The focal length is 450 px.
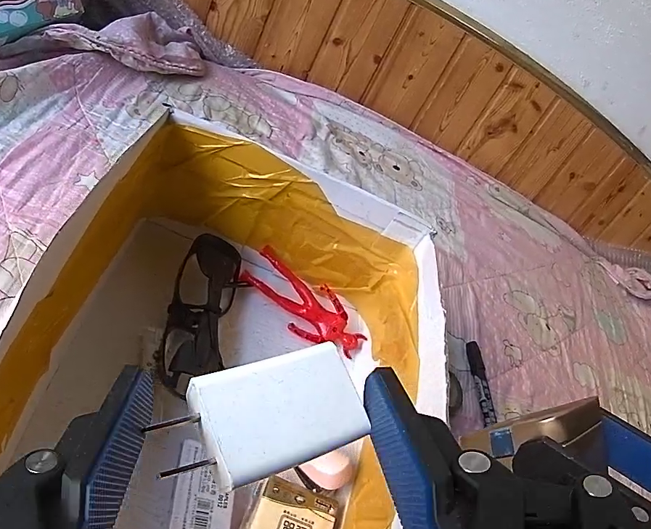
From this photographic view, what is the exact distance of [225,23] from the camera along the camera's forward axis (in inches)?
23.78

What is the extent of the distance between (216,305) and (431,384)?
166mm

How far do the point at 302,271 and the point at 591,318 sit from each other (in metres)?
0.539

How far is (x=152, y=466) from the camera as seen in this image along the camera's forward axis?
0.251 m

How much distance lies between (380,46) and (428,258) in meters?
0.427

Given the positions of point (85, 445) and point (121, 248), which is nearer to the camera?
point (85, 445)

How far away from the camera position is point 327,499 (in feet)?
0.874

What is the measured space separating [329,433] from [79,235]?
0.190m

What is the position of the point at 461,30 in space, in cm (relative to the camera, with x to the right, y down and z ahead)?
(21.4, -34.1, 57.5)

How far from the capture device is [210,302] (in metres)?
0.323

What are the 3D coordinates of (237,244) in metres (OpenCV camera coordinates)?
(-0.076, -0.018, 0.382)

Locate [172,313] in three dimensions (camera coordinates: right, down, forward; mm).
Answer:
(-111, 37, 312)

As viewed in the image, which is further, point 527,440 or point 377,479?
point 377,479

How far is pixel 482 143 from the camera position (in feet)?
2.298

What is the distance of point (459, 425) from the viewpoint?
0.388 meters

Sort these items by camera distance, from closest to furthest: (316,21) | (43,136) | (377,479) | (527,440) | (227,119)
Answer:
(527,440)
(377,479)
(43,136)
(227,119)
(316,21)

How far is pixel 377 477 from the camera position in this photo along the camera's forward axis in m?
0.259

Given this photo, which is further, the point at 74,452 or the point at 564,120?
the point at 564,120

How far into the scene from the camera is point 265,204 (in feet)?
1.143

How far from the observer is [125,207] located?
299 mm

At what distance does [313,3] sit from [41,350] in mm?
582

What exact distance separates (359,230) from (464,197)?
1.269 feet

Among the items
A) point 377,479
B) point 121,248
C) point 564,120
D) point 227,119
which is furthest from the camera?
point 564,120
